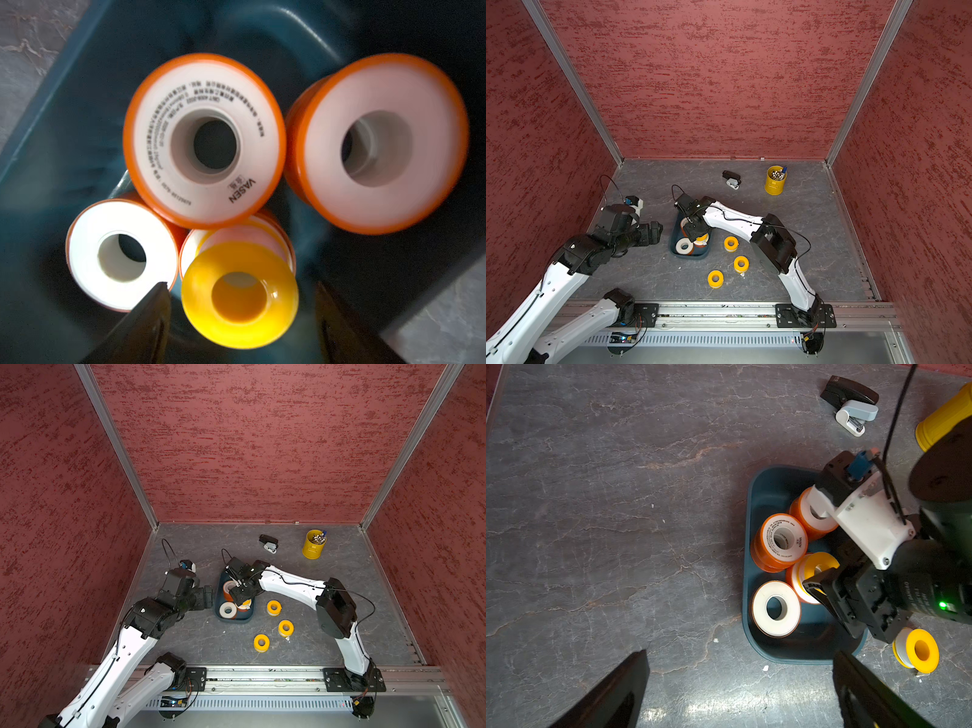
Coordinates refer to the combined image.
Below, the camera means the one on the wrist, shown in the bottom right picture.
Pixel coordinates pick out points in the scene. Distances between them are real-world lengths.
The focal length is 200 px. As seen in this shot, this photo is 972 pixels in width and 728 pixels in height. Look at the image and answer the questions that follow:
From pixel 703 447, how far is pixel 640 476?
11.3 centimetres

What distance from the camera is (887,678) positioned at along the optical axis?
30.6cm

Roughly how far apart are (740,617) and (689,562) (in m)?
0.11

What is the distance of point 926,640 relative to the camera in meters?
0.30

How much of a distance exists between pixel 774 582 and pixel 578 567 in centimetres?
27.2

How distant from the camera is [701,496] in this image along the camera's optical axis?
33.7 cm

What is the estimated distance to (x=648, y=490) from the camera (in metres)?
0.33

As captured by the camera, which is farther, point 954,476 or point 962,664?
point 962,664

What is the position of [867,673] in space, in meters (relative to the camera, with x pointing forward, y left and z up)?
(0.074, -0.052, -0.045)

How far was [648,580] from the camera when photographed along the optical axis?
0.979 feet

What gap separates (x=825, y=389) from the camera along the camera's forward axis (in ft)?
1.33

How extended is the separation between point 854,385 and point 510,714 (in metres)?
0.69

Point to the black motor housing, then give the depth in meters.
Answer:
[916,596], 0.146 meters

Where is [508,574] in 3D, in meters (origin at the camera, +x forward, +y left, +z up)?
(0.281, 0.285, -0.034)

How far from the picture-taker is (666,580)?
301 millimetres

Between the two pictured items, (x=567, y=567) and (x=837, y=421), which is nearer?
(x=567, y=567)

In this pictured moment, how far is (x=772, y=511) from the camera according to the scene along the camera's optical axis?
0.34m

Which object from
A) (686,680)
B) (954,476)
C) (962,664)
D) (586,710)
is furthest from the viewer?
(962,664)
